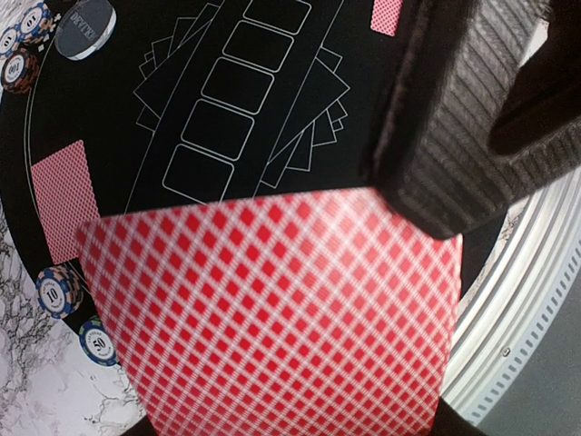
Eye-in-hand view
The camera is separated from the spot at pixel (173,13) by 191 millimeters.
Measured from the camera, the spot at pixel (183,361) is 46 millimeters away.
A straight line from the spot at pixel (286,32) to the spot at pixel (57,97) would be 198 millimeters long.
